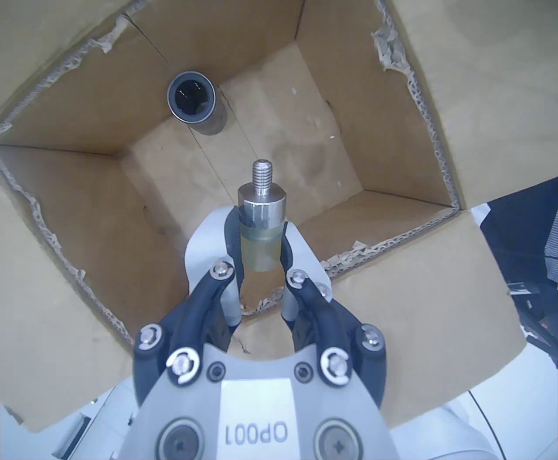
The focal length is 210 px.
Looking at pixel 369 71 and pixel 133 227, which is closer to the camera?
pixel 369 71

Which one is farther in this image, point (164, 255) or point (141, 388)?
point (164, 255)

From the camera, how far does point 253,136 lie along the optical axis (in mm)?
282

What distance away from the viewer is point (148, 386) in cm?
6.1

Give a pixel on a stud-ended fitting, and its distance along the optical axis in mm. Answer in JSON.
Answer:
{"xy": [263, 205], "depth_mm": 104}

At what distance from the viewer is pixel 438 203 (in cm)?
16.2

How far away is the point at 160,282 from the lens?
247 mm

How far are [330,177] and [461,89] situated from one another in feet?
0.59

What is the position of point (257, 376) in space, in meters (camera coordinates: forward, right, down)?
(0.060, -0.002, 0.044)

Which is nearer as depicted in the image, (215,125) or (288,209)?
(215,125)

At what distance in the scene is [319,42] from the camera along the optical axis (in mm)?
206

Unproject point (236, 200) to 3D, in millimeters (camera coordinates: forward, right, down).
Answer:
(303, -42, -39)

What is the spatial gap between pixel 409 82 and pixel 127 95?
234 millimetres

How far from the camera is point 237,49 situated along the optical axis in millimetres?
215

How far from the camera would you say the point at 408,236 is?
0.15m

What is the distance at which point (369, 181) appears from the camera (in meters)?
0.26

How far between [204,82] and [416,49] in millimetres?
181

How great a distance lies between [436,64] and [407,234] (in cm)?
11.2
